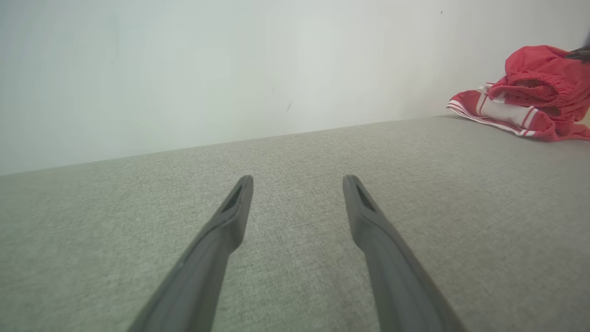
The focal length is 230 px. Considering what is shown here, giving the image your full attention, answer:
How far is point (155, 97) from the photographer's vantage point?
1.282 ft

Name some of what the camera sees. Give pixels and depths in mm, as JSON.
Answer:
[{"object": "garment", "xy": [529, 92], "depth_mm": 339}, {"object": "pale wall", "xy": [230, 69], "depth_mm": 418}]

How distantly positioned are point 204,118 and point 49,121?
0.807 feet

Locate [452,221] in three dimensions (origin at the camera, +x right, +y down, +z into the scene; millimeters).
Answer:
(110, 31, 153)

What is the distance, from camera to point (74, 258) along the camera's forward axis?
11.9 cm

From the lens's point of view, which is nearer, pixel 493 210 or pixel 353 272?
pixel 353 272

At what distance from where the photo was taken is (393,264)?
67 millimetres

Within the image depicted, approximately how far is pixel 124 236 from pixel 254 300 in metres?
0.094

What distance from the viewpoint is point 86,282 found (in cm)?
10.7

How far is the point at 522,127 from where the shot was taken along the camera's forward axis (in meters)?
0.336

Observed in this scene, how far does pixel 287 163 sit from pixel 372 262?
159 millimetres

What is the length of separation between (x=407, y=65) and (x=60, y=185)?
68.2cm

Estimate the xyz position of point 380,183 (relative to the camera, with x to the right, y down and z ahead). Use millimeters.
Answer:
(74, 5, 192)

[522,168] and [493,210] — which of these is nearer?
[493,210]

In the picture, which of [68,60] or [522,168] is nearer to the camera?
[522,168]

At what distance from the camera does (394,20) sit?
0.491 metres

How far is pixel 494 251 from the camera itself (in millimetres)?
131

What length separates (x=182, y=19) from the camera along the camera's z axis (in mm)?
356
